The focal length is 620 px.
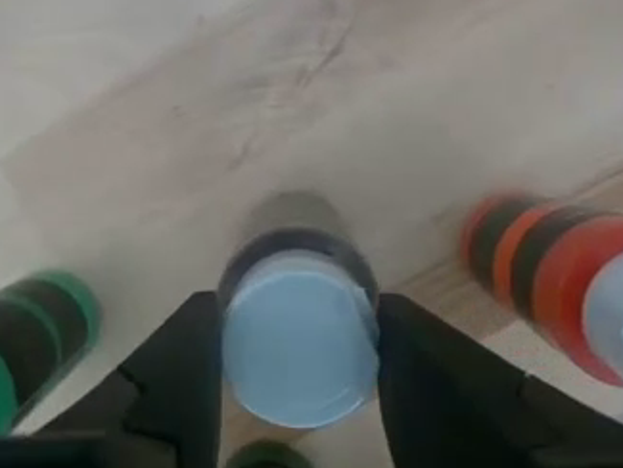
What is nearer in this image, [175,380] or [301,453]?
[175,380]

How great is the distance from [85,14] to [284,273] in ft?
0.46

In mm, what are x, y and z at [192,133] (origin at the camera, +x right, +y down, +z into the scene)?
(-38, -32, 194)

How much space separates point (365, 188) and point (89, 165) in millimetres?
89

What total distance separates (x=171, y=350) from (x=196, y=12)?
0.14 m

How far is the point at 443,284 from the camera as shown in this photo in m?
0.20

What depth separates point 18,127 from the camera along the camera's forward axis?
0.635 ft

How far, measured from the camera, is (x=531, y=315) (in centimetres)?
14.3

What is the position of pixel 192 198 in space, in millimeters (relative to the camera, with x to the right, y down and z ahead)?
(-39, -11, 198)

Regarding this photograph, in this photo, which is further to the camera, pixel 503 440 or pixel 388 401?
pixel 388 401

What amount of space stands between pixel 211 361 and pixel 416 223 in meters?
0.13

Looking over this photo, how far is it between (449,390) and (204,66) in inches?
5.67

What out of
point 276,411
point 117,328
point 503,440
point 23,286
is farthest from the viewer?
point 117,328

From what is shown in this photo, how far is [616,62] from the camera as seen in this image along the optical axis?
0.633ft

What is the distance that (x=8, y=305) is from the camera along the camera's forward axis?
16.3 cm

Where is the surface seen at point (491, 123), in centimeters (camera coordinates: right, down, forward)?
(5.5, -3.4, 19.5)

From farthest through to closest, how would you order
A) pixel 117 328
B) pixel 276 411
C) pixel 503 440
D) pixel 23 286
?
1. pixel 117 328
2. pixel 23 286
3. pixel 276 411
4. pixel 503 440

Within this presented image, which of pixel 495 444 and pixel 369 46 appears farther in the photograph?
pixel 369 46

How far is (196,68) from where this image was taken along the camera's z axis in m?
0.19

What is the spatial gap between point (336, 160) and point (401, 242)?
3.3 centimetres

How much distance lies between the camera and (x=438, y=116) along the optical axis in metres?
0.20

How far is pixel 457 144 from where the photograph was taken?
19.6cm

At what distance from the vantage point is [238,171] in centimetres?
19.6
